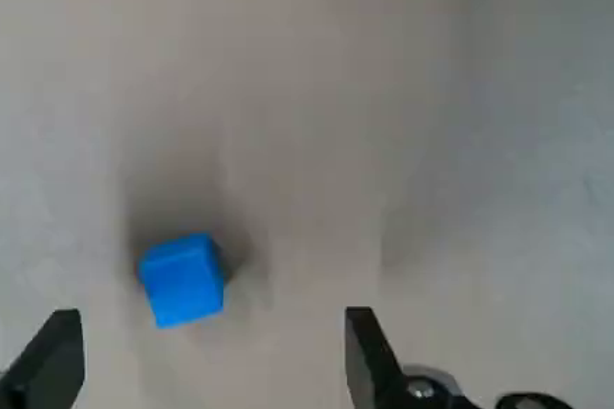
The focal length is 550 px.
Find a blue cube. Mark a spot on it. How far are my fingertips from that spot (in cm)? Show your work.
Where the fingertips would meet: at (217, 319), depth: about 15.6 cm
Blue cube: at (181, 277), depth: about 16.1 cm
Forward = object depth - fingertip depth = 16.1 - 15.6 = 0.5 cm
Right of the fingertips: about -1.1 cm
Down from the fingertips: about -1.1 cm
Distance = sqrt(forward^2 + right^2 + down^2) = sqrt(0.5^2 + (-1.1)^2 + (-1.1)^2) = 1.6 cm
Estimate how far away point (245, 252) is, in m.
0.175
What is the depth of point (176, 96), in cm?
16.9
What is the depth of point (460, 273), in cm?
17.7
